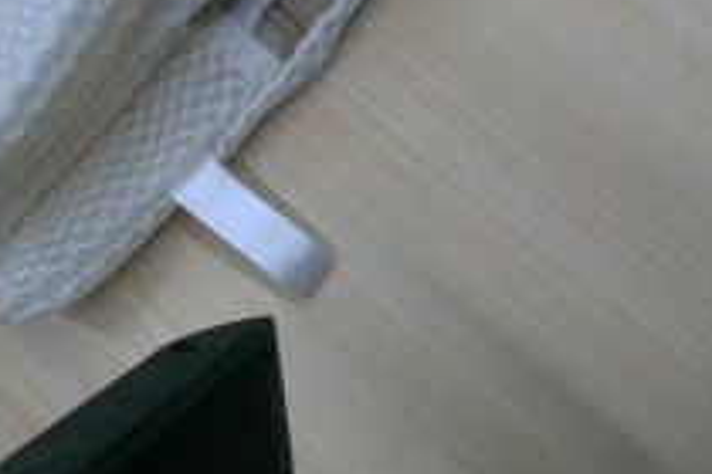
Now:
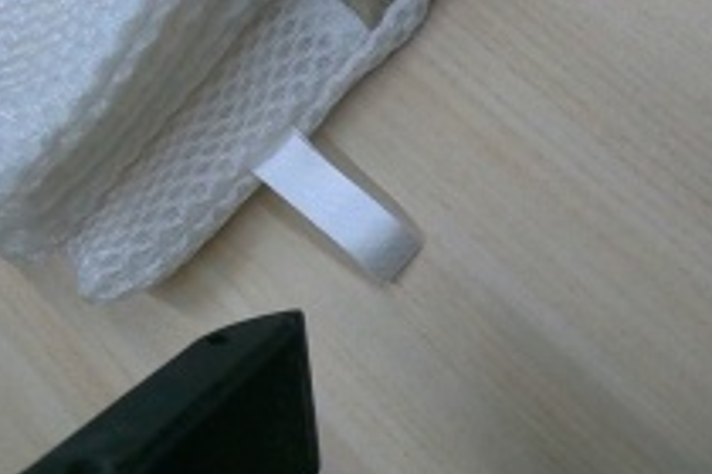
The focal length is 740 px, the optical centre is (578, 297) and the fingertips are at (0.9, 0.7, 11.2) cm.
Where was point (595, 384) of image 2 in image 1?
[499, 386]
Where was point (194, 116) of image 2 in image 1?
[111, 143]
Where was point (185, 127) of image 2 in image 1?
[101, 153]
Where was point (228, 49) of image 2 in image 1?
[144, 80]
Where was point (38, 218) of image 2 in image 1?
out of view
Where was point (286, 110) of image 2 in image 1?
[202, 137]
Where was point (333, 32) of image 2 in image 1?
[246, 65]
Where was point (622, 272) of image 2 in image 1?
[521, 282]
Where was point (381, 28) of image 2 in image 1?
[292, 61]
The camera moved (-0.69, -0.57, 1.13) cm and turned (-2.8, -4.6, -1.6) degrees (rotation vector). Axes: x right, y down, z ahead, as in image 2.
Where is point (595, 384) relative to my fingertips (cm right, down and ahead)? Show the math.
Same point in image 1: (499, 386)
Lens distortion: small
With the camera's turn undone = (499, 386) rotated by (2.8, 4.6, 1.6) degrees = (557, 348)
Shift in x = 557 - 595 = -38 px
Pixels from centre = 557 - 578 = -21 px
Depth = (focal length × move right - pixels from centre × move ahead) / shift = (740 × (-0.69) - (-21) × 1.13) / (-38) = (-510.6 - (-23.73)) / (-38) = -486.87 / (-38) = 12.8 cm
Right of the camera = (x - centre x) × depth / focal length = (595 - 578) × 12.8 / 740 = 0.3 cm
Down from the camera = (y - centre y) × depth / focal length = (384 - 297) × 12.8 / 740 = 1.5 cm
From the fingertips = (right, down, depth) - fingertips = (0.3, 1.5, 12.8) - (0.9, 0.7, 11.2) = (-0.6, 0.8, 1.6) cm
If I closed now, would that point be between the fingertips? maybe
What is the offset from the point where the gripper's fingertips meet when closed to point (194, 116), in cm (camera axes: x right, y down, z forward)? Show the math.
Same point in image 1: (111, 143)
Lens distortion: small, but there's too little parallax to triangulate reliably
Depth by eye ≈ 13.2 cm
Right of the camera = (x - centre x) × depth / focal length = (194 - 578) × 13.2 / 740 = -6.8 cm
Down from the camera = (y - centre y) × depth / focal length = (116 - 297) × 13.2 / 740 = -3.2 cm
From the fingertips = (right, down, depth) - fingertips = (-6.8, -3.2, 13.2) - (0.9, 0.7, 11.2) = (-7.7, -3.9, 2.0) cm
If I closed now, would that point be between the fingertips? no
